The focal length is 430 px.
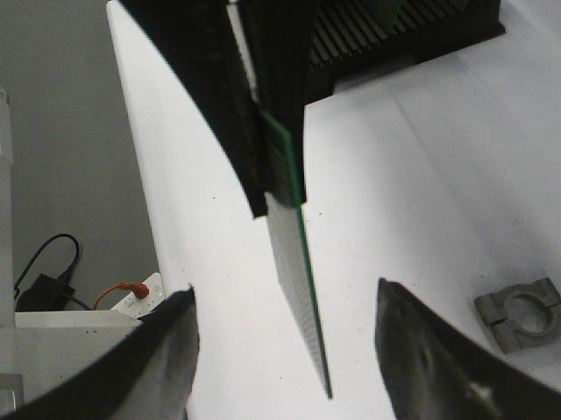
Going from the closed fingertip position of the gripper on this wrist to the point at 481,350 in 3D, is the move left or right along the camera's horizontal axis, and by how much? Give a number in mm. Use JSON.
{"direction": "right", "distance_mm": 34}

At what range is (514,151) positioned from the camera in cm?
35.5

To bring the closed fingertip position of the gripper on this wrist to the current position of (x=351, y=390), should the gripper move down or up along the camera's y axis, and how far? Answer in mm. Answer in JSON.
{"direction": "down", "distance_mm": 95}

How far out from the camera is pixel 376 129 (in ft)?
1.268

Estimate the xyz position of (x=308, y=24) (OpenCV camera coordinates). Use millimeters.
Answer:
(7, -42, 104)

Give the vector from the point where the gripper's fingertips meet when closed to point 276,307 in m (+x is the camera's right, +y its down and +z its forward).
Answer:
(-0.004, 0.049, 0.207)

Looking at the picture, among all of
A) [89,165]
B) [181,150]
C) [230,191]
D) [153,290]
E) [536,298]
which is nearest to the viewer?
[536,298]

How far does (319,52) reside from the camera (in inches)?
15.61

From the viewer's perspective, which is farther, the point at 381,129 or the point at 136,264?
the point at 136,264

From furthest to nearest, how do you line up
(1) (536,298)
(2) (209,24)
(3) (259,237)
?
1. (3) (259,237)
2. (1) (536,298)
3. (2) (209,24)

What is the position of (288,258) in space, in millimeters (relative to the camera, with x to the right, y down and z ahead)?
(3, 18, 133)

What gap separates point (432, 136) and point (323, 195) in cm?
10.8

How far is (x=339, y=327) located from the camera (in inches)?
12.23

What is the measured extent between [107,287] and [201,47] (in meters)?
1.203

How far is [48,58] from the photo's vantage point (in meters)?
1.635

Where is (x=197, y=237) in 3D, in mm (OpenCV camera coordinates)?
(-67, 31, 361)

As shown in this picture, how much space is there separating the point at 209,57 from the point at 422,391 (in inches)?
3.40

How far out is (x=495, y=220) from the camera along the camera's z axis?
1.084 ft

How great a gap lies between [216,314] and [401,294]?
0.246 m

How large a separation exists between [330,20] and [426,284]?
262mm

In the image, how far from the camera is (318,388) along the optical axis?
29.4 centimetres

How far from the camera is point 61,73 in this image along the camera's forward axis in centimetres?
158.7

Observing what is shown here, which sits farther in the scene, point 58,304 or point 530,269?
point 58,304

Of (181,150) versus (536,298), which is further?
(181,150)

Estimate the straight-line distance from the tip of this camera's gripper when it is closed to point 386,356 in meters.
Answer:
0.026

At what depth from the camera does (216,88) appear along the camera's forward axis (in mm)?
108

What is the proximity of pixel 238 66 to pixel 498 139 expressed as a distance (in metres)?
0.318
